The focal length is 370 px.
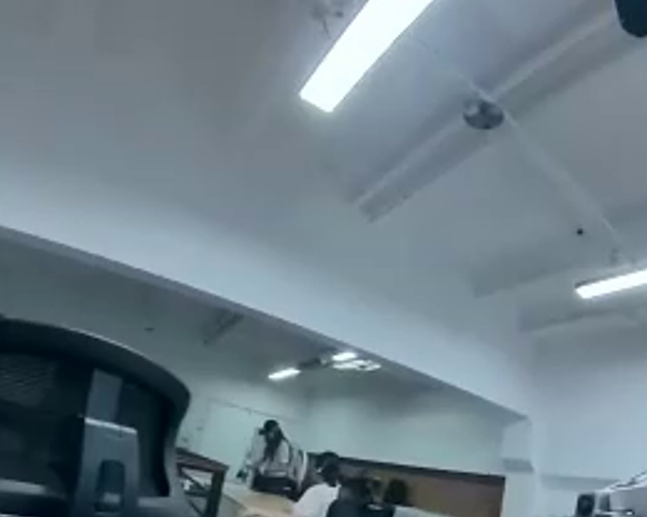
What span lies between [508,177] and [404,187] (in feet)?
2.585

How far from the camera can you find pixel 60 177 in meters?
2.282

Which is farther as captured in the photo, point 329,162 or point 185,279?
point 329,162

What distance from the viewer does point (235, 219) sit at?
285.1cm

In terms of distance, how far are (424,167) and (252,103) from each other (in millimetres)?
1334

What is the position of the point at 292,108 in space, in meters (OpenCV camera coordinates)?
(-0.204, -1.111, 2.845)

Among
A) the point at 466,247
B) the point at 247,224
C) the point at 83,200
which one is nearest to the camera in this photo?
the point at 83,200

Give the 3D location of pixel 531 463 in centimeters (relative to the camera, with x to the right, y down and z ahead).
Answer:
(234.3, 202.5, 346.4)

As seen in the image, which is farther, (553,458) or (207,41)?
(553,458)

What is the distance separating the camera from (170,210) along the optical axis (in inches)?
102.61

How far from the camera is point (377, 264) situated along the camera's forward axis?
3.420m

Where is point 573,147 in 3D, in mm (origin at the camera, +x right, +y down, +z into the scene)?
(1703, -841, 2523)

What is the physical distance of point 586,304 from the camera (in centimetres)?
365.4

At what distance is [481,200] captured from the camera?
10.245 feet

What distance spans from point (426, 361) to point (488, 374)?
93.4cm

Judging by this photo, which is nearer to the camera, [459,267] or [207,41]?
[207,41]

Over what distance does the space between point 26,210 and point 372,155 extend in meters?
2.489

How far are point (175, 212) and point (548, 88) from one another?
2466 mm

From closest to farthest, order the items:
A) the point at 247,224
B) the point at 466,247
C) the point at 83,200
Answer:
the point at 83,200 < the point at 247,224 < the point at 466,247

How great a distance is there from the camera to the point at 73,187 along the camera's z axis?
229.6 cm

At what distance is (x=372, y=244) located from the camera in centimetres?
348.1

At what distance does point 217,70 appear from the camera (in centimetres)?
265.2

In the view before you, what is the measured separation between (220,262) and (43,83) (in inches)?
79.77
